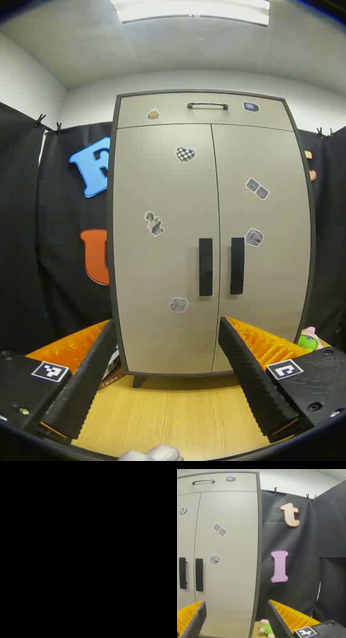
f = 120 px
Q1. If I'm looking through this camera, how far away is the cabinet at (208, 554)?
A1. Around 433mm.

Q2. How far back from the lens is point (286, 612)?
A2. Around 116mm.

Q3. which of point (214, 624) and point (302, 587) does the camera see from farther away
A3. Point (302, 587).

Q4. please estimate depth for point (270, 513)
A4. Around 1116mm.

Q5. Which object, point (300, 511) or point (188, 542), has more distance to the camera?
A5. Point (300, 511).

